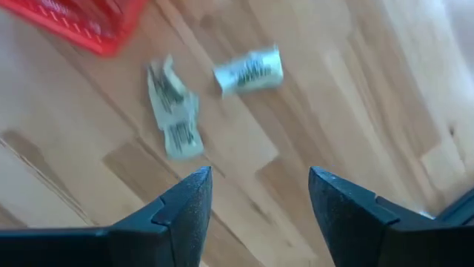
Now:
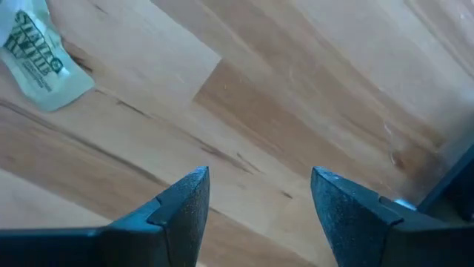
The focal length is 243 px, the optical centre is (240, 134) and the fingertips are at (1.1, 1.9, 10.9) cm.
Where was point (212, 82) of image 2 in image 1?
[268, 167]
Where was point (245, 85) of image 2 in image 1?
[286, 173]
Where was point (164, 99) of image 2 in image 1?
[238, 169]
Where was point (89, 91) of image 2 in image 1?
[198, 154]
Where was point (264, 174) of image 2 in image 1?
[279, 227]
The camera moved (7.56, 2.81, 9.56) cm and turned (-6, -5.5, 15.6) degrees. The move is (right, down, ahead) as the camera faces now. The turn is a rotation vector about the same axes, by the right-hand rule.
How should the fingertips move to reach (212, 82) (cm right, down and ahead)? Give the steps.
Match in image 1: (268, 167)
Lens distortion: small
With the camera's turn undone = (268, 167) rotated by (6, 5.5, -15.6) degrees = (296, 130)
Shift in x = 296 - 212 = 84 px
Pixels from centre = 296 - 240 = 56 px
Depth = (focal length * move right - pixels from centre * move ahead) / shift = (243 * 7.56 - 56 * 9.56) / 84 = (1837.08 - 535.36) / 84 = 1301.72 / 84 = 15.5 cm
Right of the camera = (x - centre x) * depth / focal length = (212 - 240) * 15.5 / 243 = -1.8 cm
Down from the camera = (y - centre y) * depth / focal length = (82 - 134) * 15.5 / 243 = -3.3 cm
From the fingertips = (right, down, depth) - fingertips = (-1.8, -3.3, 15.5) - (1.1, 1.9, 10.9) = (-2.9, -5.2, 4.6) cm
Between the fingers? no
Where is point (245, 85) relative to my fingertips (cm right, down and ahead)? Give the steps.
Match in image 1: (286, 173)
Lens distortion: small
With the camera's turn undone = (286, 173) rotated by (6, 5.5, -15.6) degrees = (315, 131)
Shift in x = 315 - 245 = 70 px
Pixels from centre = 315 - 240 = 75 px
Depth = (focal length * move right - pixels from centre * move ahead) / shift = (243 * 7.56 - 75 * 9.56) / 70 = (1837.08 - 717) / 70 = 1120.08 / 70 = 16.0 cm
Right of the camera = (x - centre x) * depth / focal length = (245 - 240) * 16.0 / 243 = 0.3 cm
Down from the camera = (y - centre y) * depth / focal length = (85 - 134) * 16.0 / 243 = -3.2 cm
From the fingertips = (right, down, depth) - fingertips = (0.3, -3.2, 16.0) - (1.1, 1.9, 10.9) = (-0.8, -5.1, 5.1) cm
Between the fingers? no
